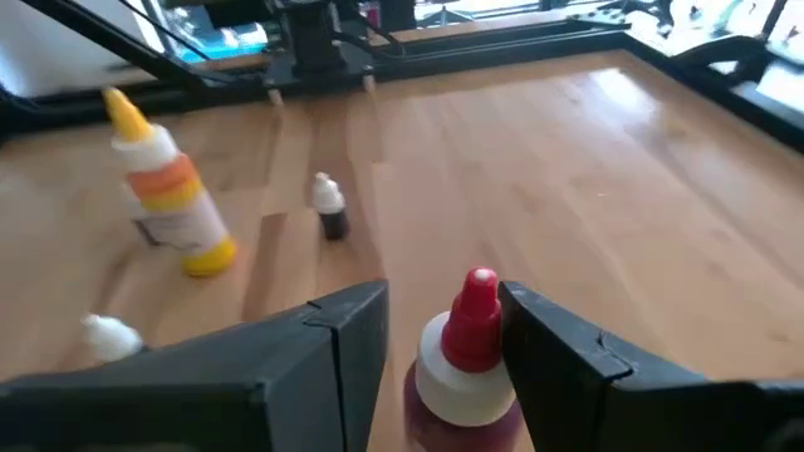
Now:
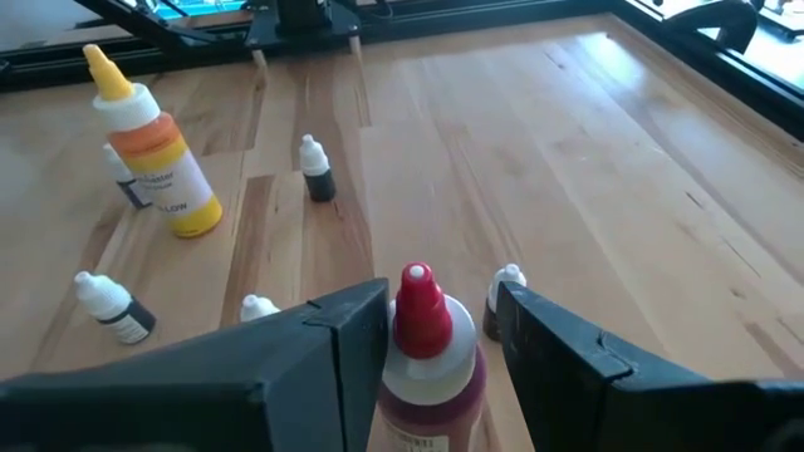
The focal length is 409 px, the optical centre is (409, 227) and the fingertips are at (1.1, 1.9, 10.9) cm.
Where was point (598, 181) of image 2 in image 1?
[618, 218]
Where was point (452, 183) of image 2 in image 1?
[468, 221]
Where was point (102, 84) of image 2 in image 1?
[122, 126]
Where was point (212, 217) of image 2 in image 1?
[226, 256]
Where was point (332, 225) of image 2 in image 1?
[346, 263]
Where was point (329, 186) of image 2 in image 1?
[343, 224]
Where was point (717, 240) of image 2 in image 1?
[751, 279]
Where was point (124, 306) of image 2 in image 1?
[134, 351]
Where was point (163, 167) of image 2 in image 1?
[179, 206]
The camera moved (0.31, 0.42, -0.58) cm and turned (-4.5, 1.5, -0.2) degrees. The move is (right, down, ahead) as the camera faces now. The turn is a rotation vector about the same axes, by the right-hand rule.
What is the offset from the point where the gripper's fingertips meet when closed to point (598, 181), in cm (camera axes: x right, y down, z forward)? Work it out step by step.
Same point in image 1: (618, 218)
Lens distortion: small
With the camera's turn undone = (618, 218) rotated by (4.5, -1.5, 0.2) degrees = (606, 187)
Shift in x = 606 - 598 = 8 px, too small to triangulate
Depth by eye: about 28.5 cm
Right of the camera = (x - centre x) * depth / focal length = (598 - 409) * 28.5 / 409 = 13.2 cm
Down from the camera = (y - centre y) * depth / focal length = (181 - 227) * 28.5 / 409 = -3.2 cm
Offset = (right, down, depth) - fingertips = (13.2, -3.2, 28.5) - (1.1, 1.9, 10.9) = (12.1, -5.1, 17.6) cm
Between the fingers? no
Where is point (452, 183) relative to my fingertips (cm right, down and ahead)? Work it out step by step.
Same point in image 1: (468, 221)
Lens distortion: small
With the camera's turn undone = (468, 221) rotated by (4.5, -1.5, 0.2) degrees = (457, 189)
Shift in y = 189 - 183 = 6 px, too small to triangulate
Depth by eye: about 29.3 cm
Right of the camera = (x - centre x) * depth / focal length = (452 - 409) * 29.3 / 409 = 3.1 cm
Down from the camera = (y - centre y) * depth / focal length = (183 - 227) * 29.3 / 409 = -3.2 cm
Offset = (right, down, depth) - fingertips = (3.1, -3.2, 29.3) - (1.1, 1.9, 10.9) = (2.0, -5.1, 18.4) cm
Between the fingers? no
